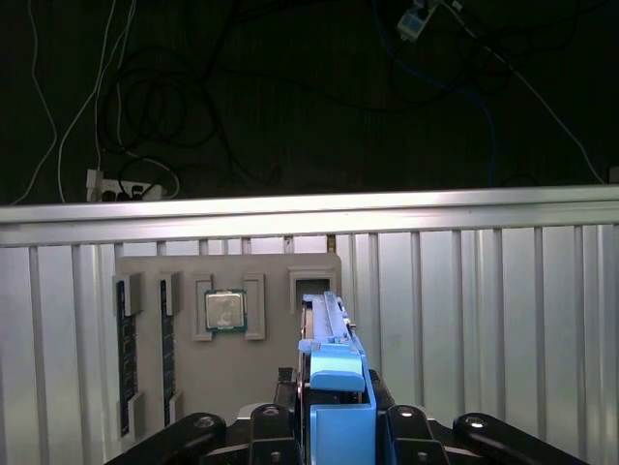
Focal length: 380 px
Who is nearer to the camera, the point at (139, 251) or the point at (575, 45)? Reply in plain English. Of the point at (575, 45) and the point at (139, 251), the one nearer the lens is the point at (139, 251).
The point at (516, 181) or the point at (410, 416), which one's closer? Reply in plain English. The point at (410, 416) and the point at (516, 181) differ in depth, and the closer of them is the point at (410, 416).
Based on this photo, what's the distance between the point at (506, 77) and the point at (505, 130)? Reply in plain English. The point at (506, 77) and the point at (505, 130) are 0.16 m apart.
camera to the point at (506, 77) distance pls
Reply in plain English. The depth of the point at (506, 77) is 1.20 m.
